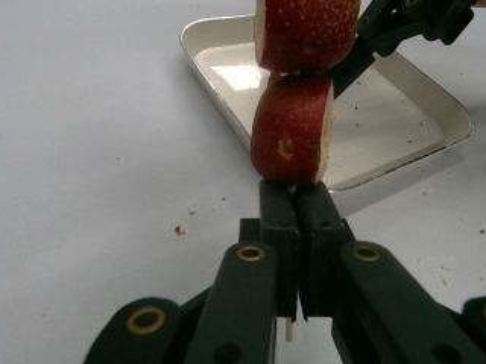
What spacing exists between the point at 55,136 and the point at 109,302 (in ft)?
0.29

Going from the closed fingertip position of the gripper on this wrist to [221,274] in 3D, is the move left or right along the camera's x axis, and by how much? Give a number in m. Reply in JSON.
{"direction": "left", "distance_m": 0.018}

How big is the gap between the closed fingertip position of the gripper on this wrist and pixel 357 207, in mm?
68

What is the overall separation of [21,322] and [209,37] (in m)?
0.19

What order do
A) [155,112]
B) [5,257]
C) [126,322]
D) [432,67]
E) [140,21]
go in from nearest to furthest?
[126,322] < [5,257] < [155,112] < [140,21] < [432,67]

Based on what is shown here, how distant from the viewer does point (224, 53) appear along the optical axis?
8.86 inches

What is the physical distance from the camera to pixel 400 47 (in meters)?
0.28

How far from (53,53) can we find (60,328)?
6.36 inches

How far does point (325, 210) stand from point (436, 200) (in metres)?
0.13

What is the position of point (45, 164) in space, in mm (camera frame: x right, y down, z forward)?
(-88, -8, 151)

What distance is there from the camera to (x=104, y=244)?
132mm

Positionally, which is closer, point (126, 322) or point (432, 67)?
point (126, 322)

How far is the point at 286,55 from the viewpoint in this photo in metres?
0.08

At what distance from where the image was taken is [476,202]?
0.594ft

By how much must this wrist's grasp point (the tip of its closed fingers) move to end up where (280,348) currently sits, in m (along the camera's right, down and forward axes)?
(-0.001, 0.052, 0.004)

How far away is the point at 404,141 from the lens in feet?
0.65

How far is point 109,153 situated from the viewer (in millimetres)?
160

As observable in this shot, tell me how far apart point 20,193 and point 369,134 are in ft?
0.60

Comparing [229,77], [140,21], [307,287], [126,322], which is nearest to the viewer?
[126,322]

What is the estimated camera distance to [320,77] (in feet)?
0.29

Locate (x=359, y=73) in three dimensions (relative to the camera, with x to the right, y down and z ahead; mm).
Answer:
(59, -55, 166)

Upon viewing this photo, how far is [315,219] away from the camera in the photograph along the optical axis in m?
0.08

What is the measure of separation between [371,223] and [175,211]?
3.69 inches

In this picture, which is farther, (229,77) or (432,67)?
(432,67)

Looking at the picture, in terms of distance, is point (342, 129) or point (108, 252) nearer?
point (108, 252)

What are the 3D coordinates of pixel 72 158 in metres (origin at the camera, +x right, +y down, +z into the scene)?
(-0.079, -0.011, 0.155)

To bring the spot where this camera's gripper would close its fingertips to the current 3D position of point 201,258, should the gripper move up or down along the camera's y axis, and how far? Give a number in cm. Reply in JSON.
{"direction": "down", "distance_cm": 2.4}
